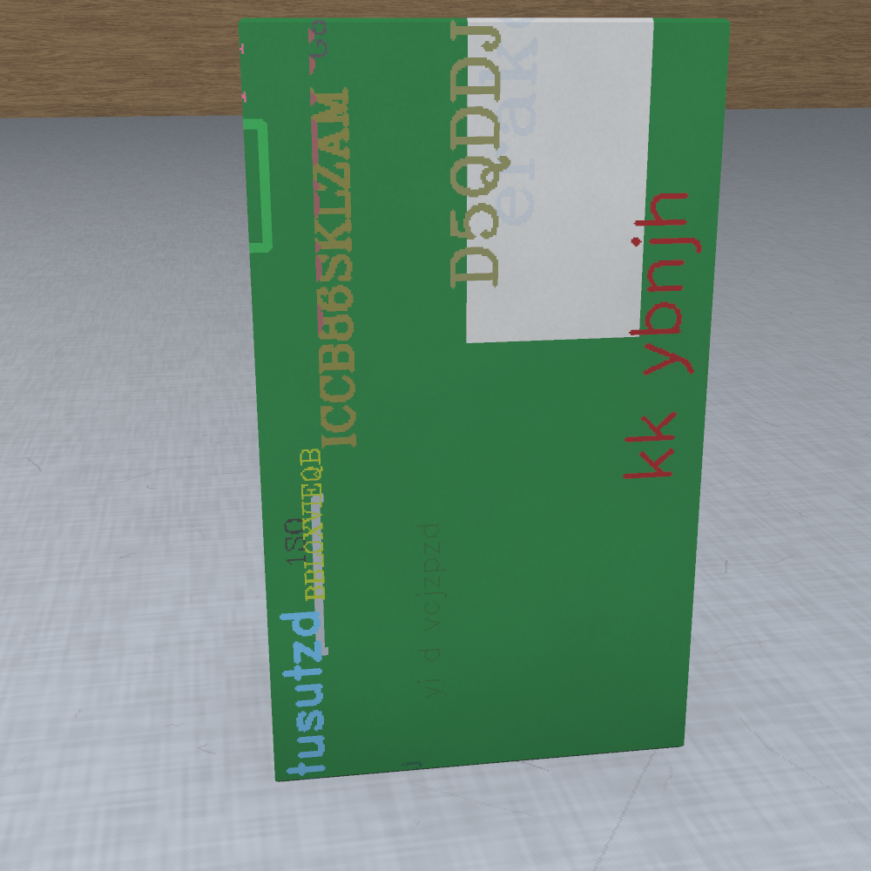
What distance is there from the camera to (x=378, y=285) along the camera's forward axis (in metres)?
0.24

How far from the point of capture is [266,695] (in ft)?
0.99

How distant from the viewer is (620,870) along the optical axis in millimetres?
236

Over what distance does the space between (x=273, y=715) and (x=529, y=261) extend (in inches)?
4.29

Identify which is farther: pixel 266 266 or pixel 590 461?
pixel 590 461

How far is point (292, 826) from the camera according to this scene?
0.821 feet

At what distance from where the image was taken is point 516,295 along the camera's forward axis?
241mm

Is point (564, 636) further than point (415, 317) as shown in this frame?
Yes

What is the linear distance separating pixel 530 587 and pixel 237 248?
78.6 cm

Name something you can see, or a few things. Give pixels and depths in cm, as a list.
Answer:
- box (480, 379): 24.4 cm

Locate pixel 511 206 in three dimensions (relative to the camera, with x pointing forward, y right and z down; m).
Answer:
(0.235, 0.015, -0.044)

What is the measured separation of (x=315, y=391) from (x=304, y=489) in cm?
2.0

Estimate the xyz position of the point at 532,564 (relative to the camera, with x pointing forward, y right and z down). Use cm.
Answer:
(25.8, 2.1, 2.7)

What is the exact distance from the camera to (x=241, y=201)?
1326 mm

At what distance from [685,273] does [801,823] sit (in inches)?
4.52

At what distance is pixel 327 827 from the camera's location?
250 mm

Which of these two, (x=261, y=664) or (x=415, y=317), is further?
(x=261, y=664)

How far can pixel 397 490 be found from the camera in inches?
9.80
